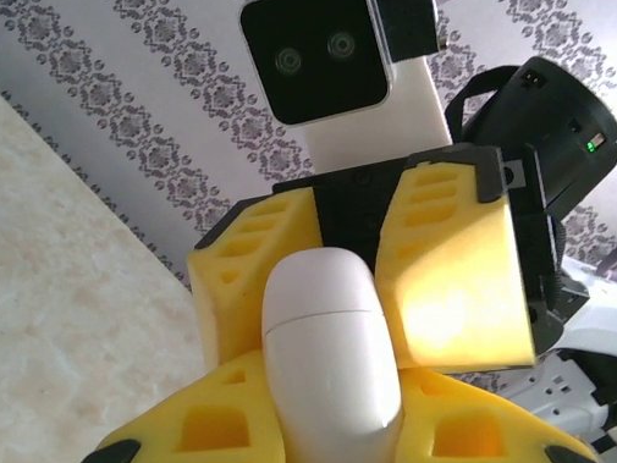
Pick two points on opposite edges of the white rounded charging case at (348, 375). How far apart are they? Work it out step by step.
Physical span ≈ 1.9 cm
Endpoints: (270, 391), (395, 366)
Apparent span = √((395 - 270)² + (391 - 366)²) = 127 px
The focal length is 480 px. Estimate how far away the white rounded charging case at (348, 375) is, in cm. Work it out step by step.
Distance from the camera = focal length · physical span / apparent span = 480 · 1.9 / 127 = 7.2 cm
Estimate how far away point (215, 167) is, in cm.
70.4
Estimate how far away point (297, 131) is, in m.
0.689
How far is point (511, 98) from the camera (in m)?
0.216
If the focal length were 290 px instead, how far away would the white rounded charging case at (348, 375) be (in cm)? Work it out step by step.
Distance from the camera = focal length · physical span / apparent span = 290 · 1.9 / 127 = 4.3 cm
